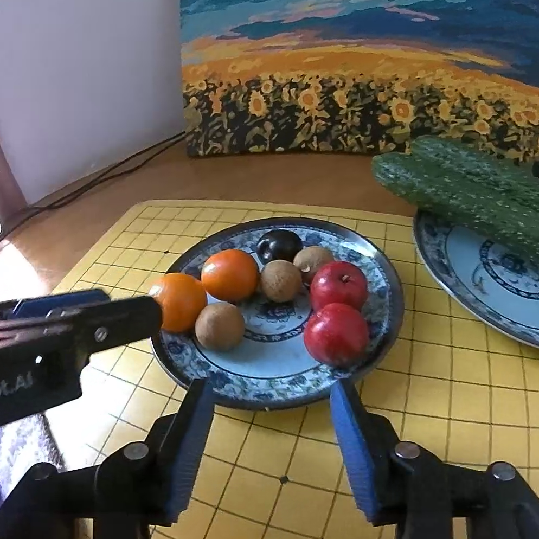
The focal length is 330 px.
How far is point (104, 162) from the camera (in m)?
0.45
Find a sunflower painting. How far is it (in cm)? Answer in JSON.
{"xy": [316, 43], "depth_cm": 30.3}
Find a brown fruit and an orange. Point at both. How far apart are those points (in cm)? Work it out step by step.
Brown fruit: pixel (280, 276), depth ≈ 18.6 cm
Orange: pixel (181, 297), depth ≈ 17.2 cm
Offset in the image plane ≈ 5.4 cm
Depth offset = 18.6 - 17.2 = 1.4 cm
Distance = √(offset in the image plane² + depth offset²) = √(5.4² + 1.4²) = 5.6 cm
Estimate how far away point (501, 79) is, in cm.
26.1
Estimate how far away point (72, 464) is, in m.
0.14
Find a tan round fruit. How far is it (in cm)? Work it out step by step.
Location: (220, 325)
Opposite edges: (195, 326), (244, 326)
Span in pixels = 244 - 195 = 49 px
Real span ≈ 2.6 cm
Depth = focal length · real span / span in pixels = 330 · 2.6 / 49 = 17.5 cm
